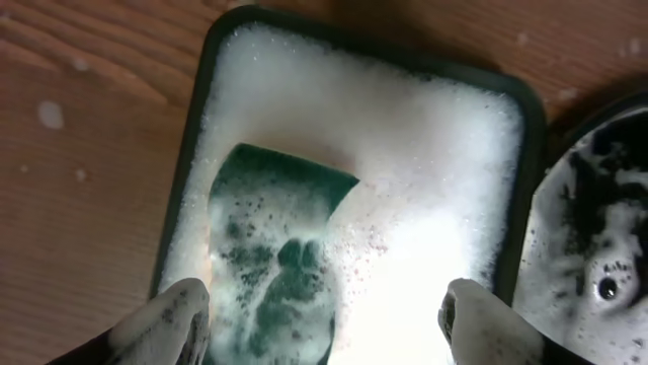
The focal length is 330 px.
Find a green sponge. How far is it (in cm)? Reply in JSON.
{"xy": [265, 252], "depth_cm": 16.3}
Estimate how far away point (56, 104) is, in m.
0.186
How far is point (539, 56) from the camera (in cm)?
23.0
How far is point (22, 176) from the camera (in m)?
0.184
